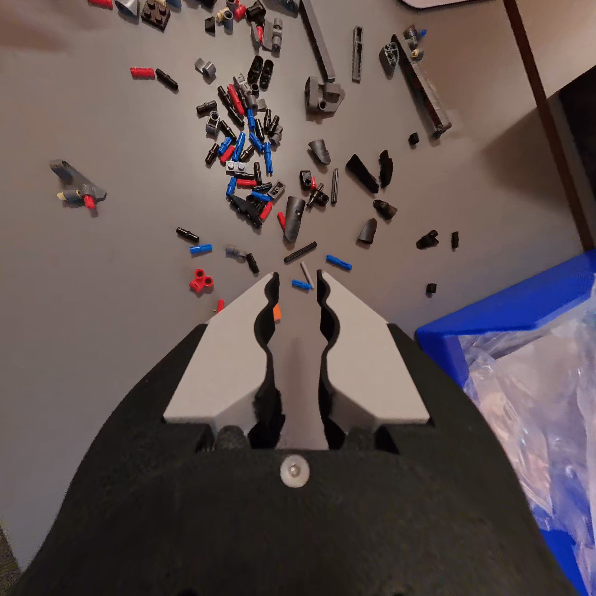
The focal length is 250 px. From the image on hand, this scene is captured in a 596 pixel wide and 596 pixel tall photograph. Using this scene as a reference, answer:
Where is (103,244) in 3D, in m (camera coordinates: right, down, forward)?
(-0.137, -0.038, 0.177)

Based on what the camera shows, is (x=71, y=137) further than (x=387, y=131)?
No

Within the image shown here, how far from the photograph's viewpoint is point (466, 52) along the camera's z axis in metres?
0.268

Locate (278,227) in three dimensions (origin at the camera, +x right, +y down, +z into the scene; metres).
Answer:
(-0.016, -0.059, 0.209)

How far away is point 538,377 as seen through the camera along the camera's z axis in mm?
208

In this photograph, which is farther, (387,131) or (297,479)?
(387,131)

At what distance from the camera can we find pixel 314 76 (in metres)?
0.207

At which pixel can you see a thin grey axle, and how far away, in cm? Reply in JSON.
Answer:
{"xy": [306, 274], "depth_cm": 21.1}

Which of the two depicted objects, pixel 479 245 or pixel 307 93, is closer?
pixel 307 93

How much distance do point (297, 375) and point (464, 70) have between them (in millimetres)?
359

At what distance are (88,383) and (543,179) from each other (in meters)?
0.482

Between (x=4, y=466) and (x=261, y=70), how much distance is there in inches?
13.26

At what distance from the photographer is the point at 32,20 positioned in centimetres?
17.2

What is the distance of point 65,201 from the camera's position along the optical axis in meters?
0.172

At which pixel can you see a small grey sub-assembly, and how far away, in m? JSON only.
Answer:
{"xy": [77, 188], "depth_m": 0.171}

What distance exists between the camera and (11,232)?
16.3 cm

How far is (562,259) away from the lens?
289 mm

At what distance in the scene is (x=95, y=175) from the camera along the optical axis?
0.582 feet
